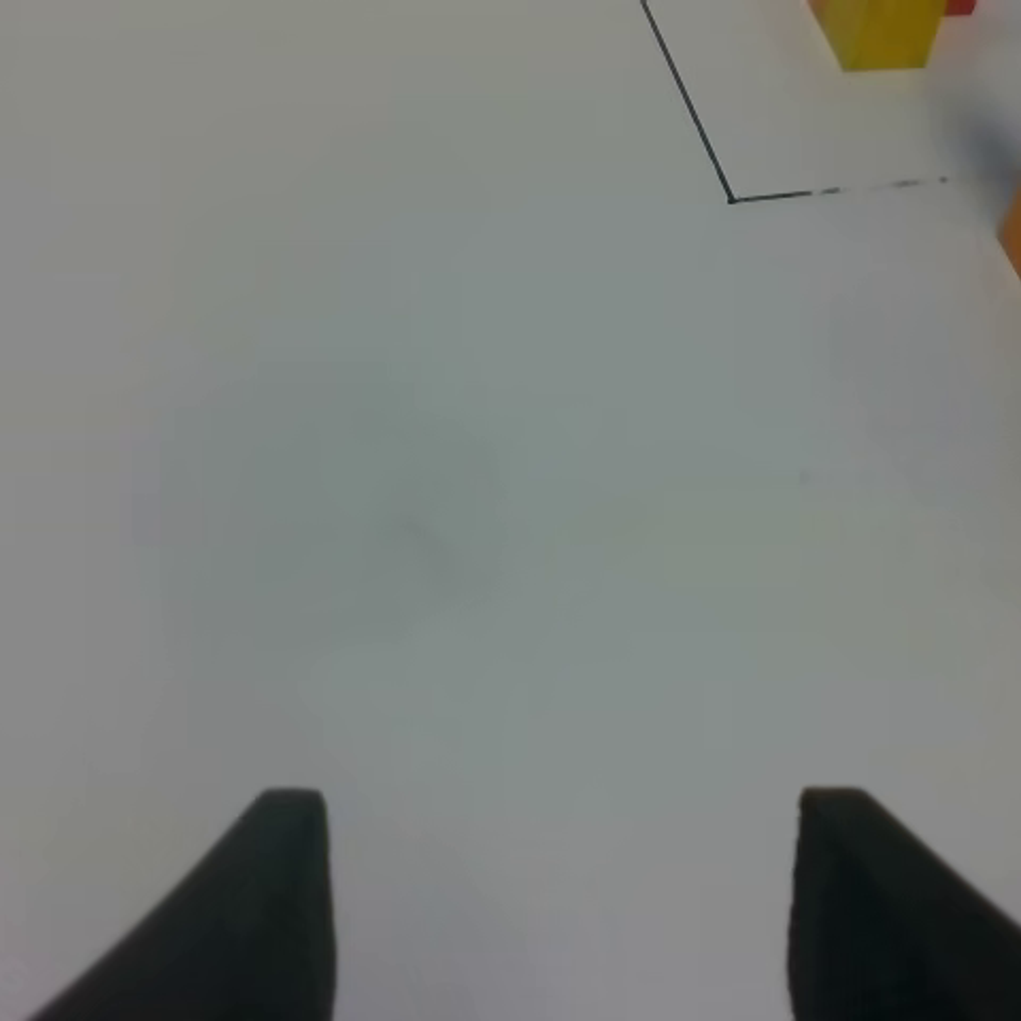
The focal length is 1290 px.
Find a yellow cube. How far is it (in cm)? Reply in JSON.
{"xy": [875, 32], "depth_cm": 59.9}
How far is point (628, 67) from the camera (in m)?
0.605
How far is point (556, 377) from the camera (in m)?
0.483
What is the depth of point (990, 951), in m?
0.090
